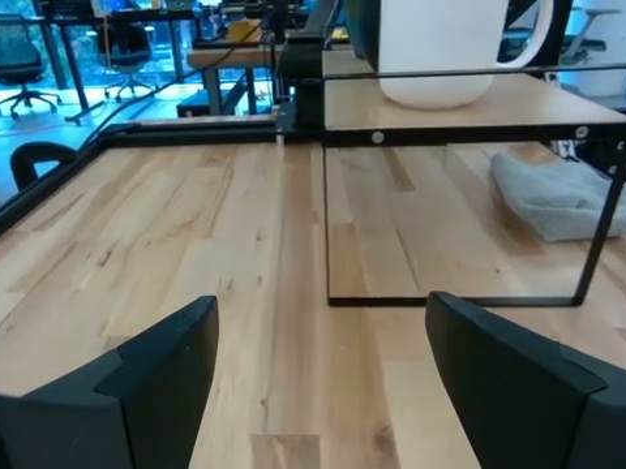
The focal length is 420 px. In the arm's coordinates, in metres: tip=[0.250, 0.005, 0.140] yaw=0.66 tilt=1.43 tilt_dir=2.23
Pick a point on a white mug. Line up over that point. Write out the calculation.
White mug: at (441, 34)
Where the gripper would land: below the picture
Offset right in the picture ≈ 0.102 m
Offset up in the picture ≈ 0.232 m
Picture right, in the arm's axes = (cos(yaw), sin(yaw)) = (cos(0.66), sin(0.66)) = (0.790, 0.613)
Picture up, in the arm's axes = (-sin(yaw), cos(yaw)) = (-0.613, 0.790)
Move = offset right · picture right + offset up · picture up = 0.102 · (0.790, 0.613) + 0.232 · (-0.613, 0.790) = (-0.062, 0.246) m
Goal = tip + move = (0.250, 0.005) + (-0.062, 0.246) = (0.188, 0.251) m
Length of the move = √((-0.062)² + 0.246²) = 0.254 m
Lined up before moving (within 0.02 m)? 0.254 ≥ 0.02, so no
